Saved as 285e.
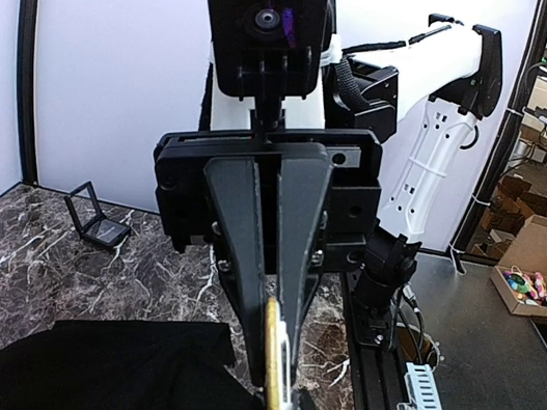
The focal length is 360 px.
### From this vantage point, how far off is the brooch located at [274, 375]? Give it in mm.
73 mm

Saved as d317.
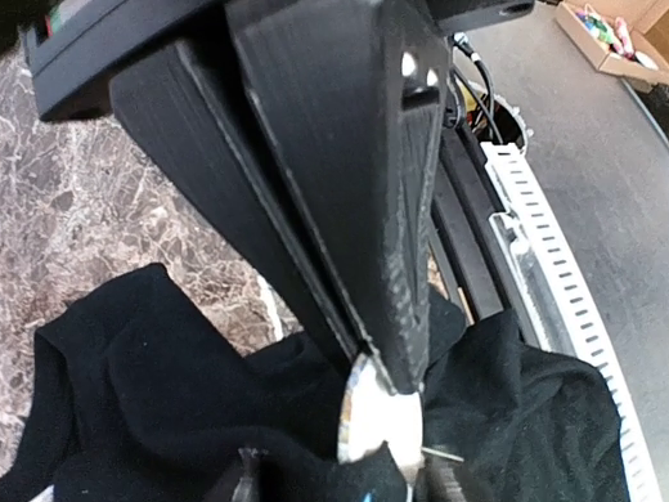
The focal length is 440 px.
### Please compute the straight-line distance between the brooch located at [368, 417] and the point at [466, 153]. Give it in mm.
309 mm

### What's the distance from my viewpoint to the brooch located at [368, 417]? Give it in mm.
80 mm

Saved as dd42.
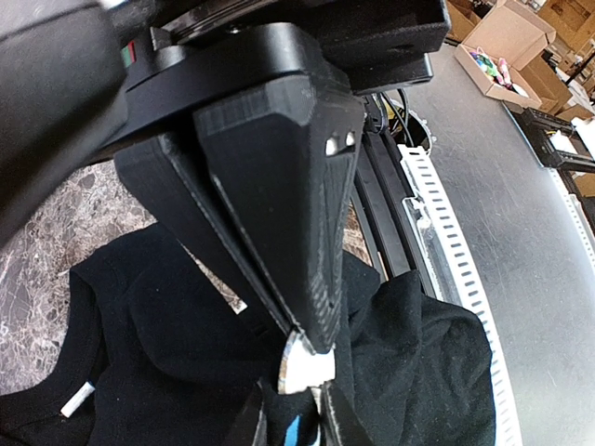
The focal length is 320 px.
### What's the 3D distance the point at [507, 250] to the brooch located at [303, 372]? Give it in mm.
355 mm

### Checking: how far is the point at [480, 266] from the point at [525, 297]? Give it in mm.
85 mm

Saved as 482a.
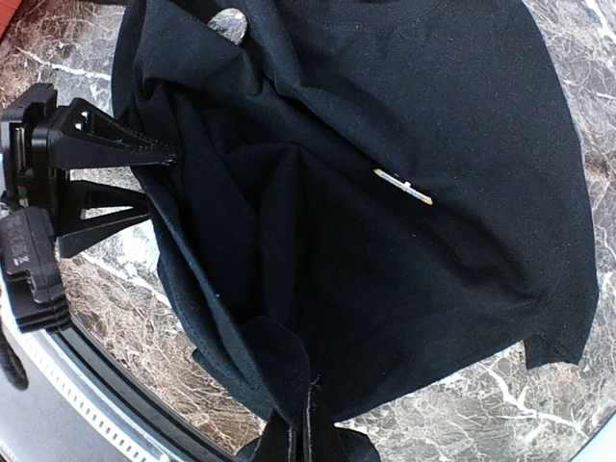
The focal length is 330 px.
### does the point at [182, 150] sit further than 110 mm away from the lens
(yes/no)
Yes

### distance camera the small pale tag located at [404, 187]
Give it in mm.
218 mm

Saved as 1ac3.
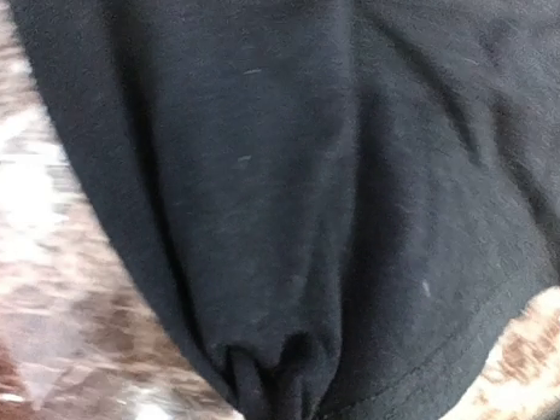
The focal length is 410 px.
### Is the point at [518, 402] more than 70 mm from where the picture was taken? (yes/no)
Yes

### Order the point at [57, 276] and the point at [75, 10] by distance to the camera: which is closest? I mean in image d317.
The point at [75, 10]

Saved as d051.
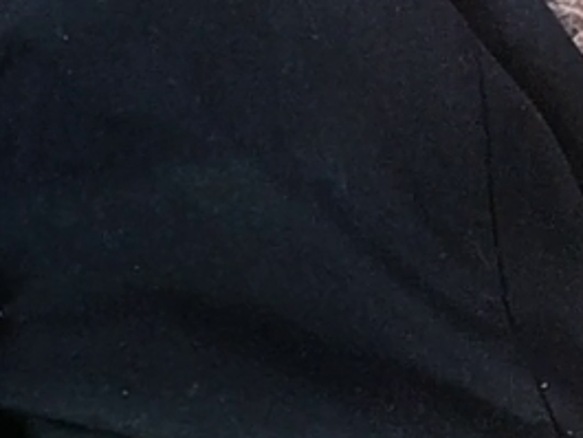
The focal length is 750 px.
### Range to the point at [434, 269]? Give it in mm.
187 mm

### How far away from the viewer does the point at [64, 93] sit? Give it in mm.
231 mm

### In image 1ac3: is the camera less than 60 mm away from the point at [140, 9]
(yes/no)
No

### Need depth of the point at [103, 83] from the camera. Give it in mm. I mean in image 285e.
637 mm

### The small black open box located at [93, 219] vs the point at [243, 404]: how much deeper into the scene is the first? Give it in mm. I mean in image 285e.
238 mm

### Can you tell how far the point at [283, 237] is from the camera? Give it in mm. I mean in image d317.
70 mm

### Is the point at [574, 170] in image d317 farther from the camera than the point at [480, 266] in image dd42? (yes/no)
Yes

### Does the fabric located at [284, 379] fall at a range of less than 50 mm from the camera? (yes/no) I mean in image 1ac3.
No

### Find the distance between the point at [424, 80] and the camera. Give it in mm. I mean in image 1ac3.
127 mm

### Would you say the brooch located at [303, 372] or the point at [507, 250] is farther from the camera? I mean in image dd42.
The point at [507, 250]

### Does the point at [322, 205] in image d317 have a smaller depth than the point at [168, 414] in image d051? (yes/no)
Yes

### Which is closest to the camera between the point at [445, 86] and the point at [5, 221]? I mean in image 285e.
The point at [445, 86]

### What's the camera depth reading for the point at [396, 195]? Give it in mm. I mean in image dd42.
313 mm

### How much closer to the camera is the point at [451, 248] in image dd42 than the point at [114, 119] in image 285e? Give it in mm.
368 mm

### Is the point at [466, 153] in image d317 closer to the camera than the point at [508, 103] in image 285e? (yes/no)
Yes

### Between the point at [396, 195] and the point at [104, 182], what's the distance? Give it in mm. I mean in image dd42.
279 mm

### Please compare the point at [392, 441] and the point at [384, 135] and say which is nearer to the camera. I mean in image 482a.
The point at [384, 135]

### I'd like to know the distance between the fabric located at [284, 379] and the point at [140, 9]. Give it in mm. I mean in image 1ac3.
113 mm

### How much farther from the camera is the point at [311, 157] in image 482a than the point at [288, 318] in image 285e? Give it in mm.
121 mm

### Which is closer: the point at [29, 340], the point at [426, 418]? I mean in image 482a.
The point at [426, 418]

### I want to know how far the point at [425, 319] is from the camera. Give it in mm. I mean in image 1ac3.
128 mm

